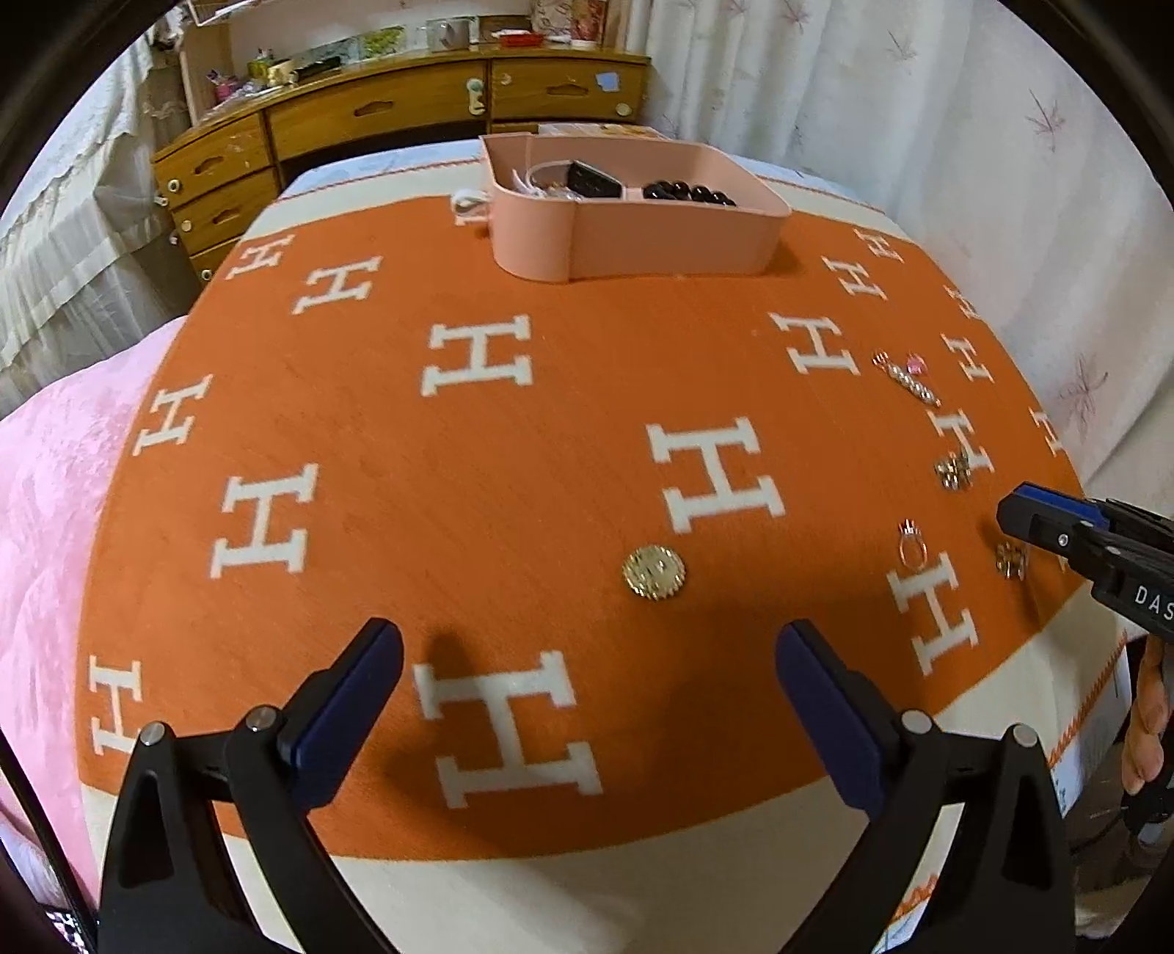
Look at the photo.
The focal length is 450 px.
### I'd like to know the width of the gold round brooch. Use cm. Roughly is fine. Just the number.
2

